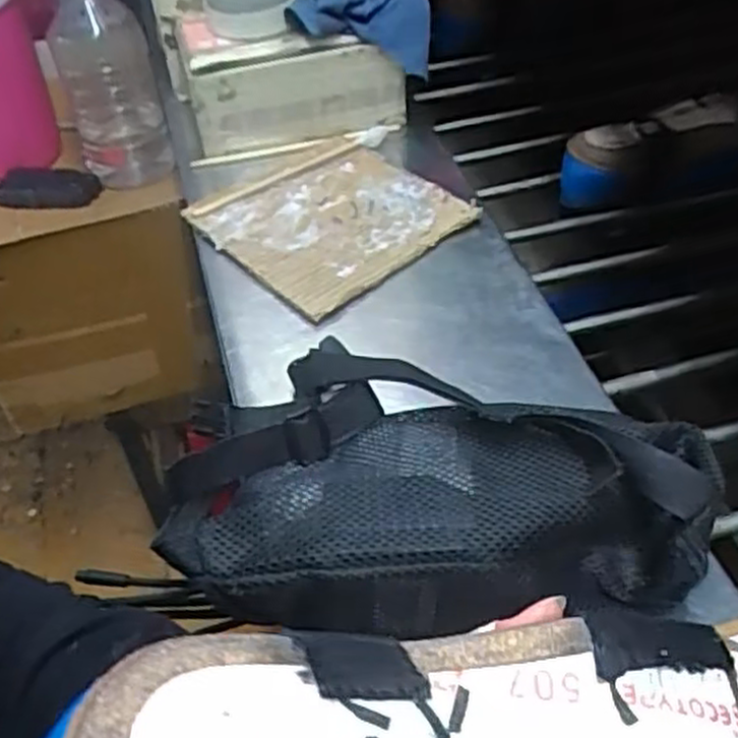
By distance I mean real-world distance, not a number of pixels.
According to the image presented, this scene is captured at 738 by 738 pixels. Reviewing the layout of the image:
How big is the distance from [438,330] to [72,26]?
0.53 meters

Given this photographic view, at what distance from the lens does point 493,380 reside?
21.03 inches

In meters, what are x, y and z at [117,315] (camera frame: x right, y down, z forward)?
(-0.285, -0.060, 0.905)

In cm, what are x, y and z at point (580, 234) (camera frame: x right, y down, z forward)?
(19.7, -12.5, 74.6)

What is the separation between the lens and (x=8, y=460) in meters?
1.54

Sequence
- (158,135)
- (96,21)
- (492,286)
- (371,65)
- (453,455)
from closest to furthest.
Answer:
(453,455), (492,286), (371,65), (96,21), (158,135)

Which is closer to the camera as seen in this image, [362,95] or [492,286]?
[492,286]

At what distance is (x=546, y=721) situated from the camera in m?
0.20

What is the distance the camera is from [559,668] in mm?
209

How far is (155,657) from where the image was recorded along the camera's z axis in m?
0.18

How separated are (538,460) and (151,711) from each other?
0.26m

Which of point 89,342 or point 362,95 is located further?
point 89,342

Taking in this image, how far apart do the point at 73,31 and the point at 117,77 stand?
0.06 m

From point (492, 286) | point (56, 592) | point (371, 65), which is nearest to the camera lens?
point (56, 592)

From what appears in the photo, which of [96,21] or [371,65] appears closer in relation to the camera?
[371,65]

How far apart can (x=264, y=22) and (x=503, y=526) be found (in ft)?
1.72

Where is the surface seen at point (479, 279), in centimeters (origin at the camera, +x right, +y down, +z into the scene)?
(8.3, -6.7, 60.2)

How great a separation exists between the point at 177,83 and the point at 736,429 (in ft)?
2.04

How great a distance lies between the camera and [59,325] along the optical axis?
0.91 meters

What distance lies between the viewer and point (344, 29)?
709mm

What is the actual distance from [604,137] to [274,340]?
14.26 inches

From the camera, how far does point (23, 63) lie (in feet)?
2.81

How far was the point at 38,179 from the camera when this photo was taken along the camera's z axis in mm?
859
